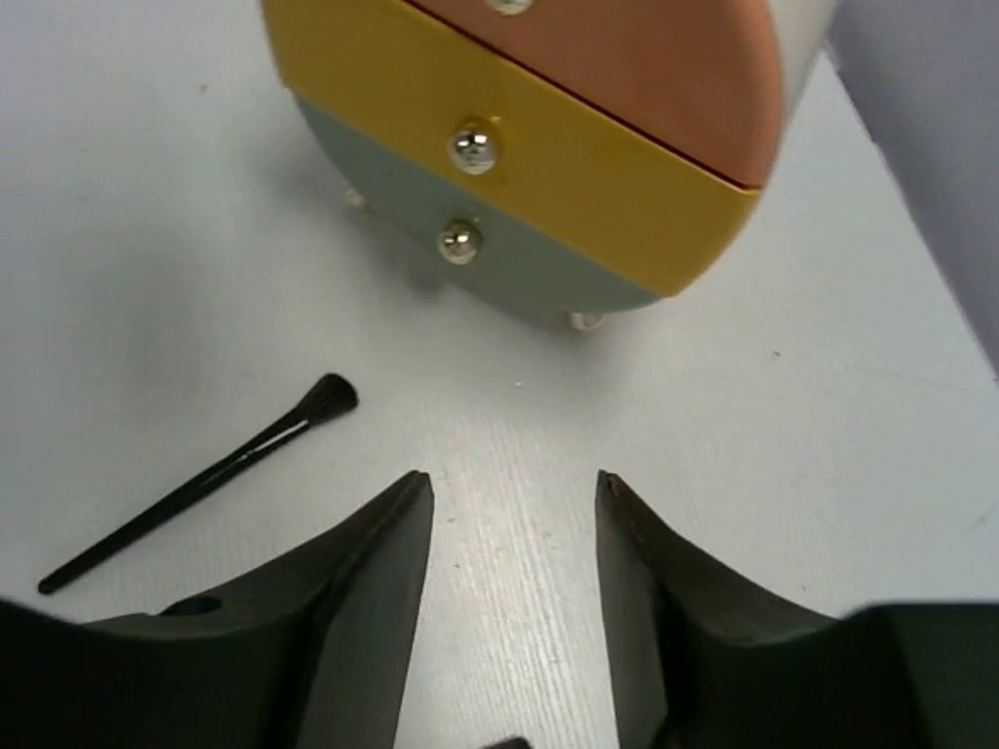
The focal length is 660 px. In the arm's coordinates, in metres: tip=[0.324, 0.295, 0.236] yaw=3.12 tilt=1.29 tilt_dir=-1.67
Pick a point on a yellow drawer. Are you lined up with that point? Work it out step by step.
Yellow drawer: at (558, 178)
Going straight down, the gripper lands at: (429, 600)
Error right in the image ≈ 0.031 m
Error up in the image ≈ 0.159 m
Image right, in the arm's axes = (cos(yaw), sin(yaw)) = (cos(3.12), sin(3.12)) = (-1.000, 0.022)
Image up, in the arm's axes = (-sin(yaw), cos(yaw)) = (-0.022, -1.000)
Move = error right × image right + error up × image up = 0.031 × (-1.000, 0.022) + 0.159 × (-0.022, -1.000) = (-0.034, -0.158) m
New position = tip + move = (0.324, 0.295) + (-0.034, -0.158) = (0.290, 0.137) m
Distance to move = √((-0.034)² + (-0.158)²) = 0.162 m
Lined up (within 0.02 m)? 0.162 ≥ 0.02, so no
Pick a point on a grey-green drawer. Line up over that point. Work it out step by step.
Grey-green drawer: at (507, 281)
Going straight down, the gripper lands at: (429, 600)
Error right in the image ≈ 0.027 m
Error up in the image ≈ 0.167 m
Image right, in the arm's axes = (cos(yaw), sin(yaw)) = (cos(3.12), sin(3.12)) = (-1.000, 0.022)
Image up, in the arm's axes = (-sin(yaw), cos(yaw)) = (-0.022, -1.000)
Move = error right × image right + error up × image up = 0.027 × (-1.000, 0.022) + 0.167 × (-0.022, -1.000) = (-0.031, -0.166) m
New position = tip + move = (0.324, 0.295) + (-0.031, -0.166) = (0.293, 0.129) m
Distance to move = √((-0.031)² + (-0.166)²) = 0.169 m
Lined up already (within 0.02 m)? 0.169 ≥ 0.02, so no
